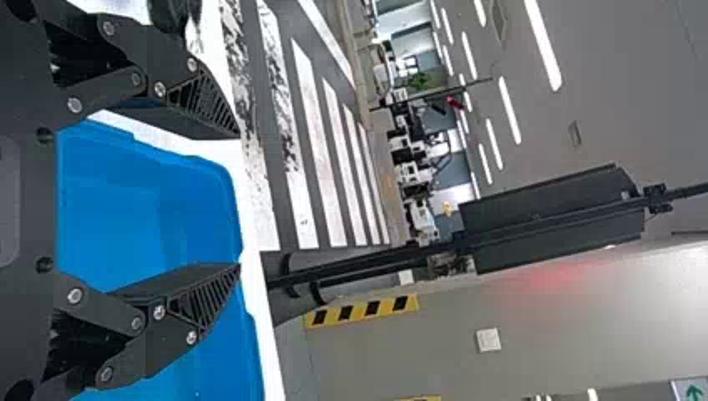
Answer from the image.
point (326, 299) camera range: 9.8 ft.
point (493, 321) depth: 7.2 ft.
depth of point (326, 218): 11.6 ft.
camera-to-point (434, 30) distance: 25.3 ft.
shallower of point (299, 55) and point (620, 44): Point (620, 44).
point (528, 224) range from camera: 5.0 ft.
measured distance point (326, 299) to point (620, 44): 10.3 ft.
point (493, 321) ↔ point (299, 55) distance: 10.7 ft.
